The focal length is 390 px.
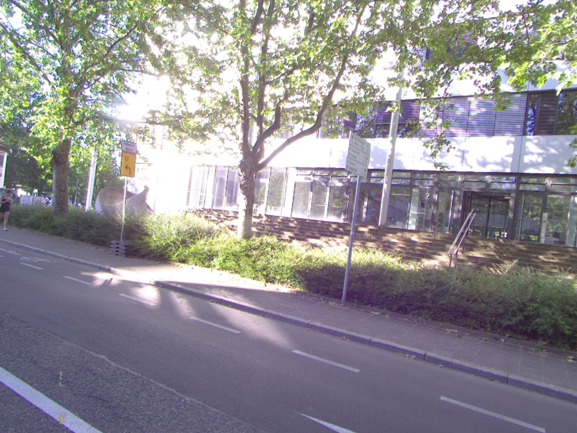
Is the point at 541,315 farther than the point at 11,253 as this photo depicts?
No

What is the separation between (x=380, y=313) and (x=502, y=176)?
18.8 metres

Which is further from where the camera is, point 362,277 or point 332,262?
point 332,262

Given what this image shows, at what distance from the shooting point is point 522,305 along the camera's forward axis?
22.8 ft

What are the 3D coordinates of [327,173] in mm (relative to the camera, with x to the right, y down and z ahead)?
(2836, -2961, 28448)

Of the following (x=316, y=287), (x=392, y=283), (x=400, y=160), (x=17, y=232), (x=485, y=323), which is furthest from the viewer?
(x=400, y=160)

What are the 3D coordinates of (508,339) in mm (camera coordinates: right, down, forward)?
(3962, 2135, 6928)

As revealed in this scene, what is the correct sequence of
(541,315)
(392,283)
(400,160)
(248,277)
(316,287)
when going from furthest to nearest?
1. (400,160)
2. (248,277)
3. (316,287)
4. (392,283)
5. (541,315)

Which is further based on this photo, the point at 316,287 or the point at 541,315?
the point at 316,287

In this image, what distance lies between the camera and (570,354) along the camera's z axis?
21.0ft

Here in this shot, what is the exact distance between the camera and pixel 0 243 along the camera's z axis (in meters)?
13.3

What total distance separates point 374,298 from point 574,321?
3534 mm

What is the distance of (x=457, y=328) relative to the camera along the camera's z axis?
7374 mm

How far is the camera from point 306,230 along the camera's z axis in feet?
60.4

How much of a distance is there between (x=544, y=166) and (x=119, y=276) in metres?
18.2

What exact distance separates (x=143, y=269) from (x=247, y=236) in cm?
290

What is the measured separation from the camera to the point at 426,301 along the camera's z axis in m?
7.89

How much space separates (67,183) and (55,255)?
6326mm

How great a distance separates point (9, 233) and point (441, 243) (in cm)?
1682

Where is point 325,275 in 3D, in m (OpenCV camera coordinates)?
(0.87, 1.34, 9.18)

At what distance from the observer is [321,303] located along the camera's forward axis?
858 centimetres

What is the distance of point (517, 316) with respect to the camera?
6966 millimetres

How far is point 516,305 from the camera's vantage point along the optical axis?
697cm
